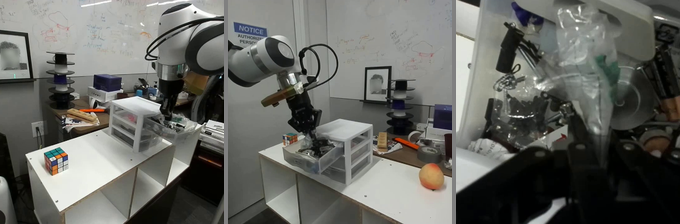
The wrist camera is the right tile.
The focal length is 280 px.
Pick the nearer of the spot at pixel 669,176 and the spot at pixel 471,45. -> The spot at pixel 669,176
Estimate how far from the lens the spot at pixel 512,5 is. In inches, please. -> 7.7 in
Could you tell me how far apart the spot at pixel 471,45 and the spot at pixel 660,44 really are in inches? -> 9.5 in
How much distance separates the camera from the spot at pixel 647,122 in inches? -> 8.0 in
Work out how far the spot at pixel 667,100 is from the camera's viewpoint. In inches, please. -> 7.5 in
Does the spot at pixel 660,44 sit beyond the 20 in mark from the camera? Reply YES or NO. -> NO
